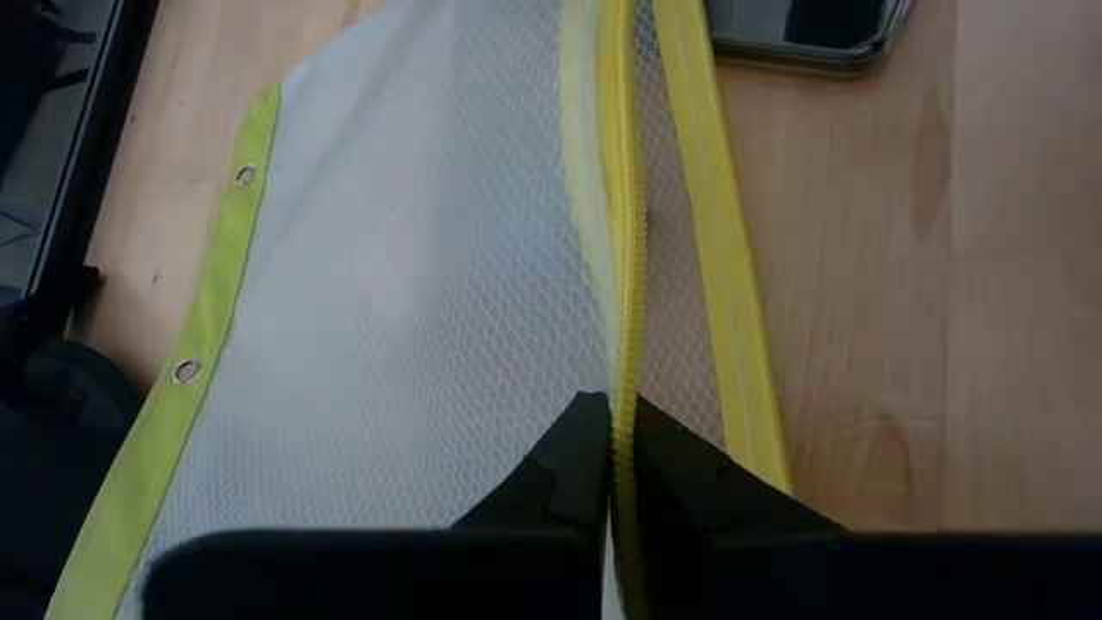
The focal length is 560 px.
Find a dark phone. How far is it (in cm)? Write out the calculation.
Pixel: (804, 33)
Edge pixels: (711, 36), (892, 36)
Apparent size = 892 - 711 = 181 px
True size ≈ 5.5 cm
Distance = focal length · true size / apparent size = 560 · 5.5 / 181 = 17.0 cm
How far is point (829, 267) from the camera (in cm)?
16.5
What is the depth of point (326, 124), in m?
0.272
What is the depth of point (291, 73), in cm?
30.2
